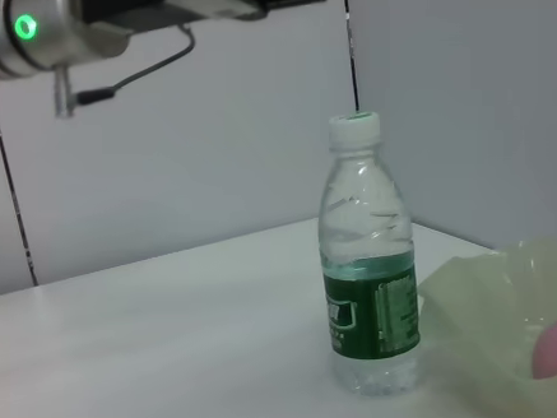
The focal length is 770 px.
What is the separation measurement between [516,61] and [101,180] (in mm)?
439

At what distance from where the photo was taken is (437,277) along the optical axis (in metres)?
0.52

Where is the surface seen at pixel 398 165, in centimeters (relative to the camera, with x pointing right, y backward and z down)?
(13.6, -87.3, -5.0)

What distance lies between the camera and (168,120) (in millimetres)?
847

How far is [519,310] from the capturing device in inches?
21.20

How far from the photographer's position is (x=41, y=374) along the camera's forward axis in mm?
599

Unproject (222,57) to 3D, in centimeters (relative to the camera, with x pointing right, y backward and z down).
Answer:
(-6.1, -85.7, -16.5)

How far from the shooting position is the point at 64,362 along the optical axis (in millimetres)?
613

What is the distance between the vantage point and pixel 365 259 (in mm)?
464

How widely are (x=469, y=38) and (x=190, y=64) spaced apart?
30.3 cm

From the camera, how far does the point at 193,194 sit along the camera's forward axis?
2.867 feet

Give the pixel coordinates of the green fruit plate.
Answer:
(477, 309)

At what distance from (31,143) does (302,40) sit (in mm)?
318

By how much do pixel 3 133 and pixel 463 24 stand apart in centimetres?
45.6

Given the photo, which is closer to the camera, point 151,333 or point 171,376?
point 171,376

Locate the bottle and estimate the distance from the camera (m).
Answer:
(371,309), 0.468 m

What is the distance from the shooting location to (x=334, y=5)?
898 mm

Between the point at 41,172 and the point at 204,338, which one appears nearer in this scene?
the point at 204,338

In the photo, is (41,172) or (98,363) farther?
(41,172)
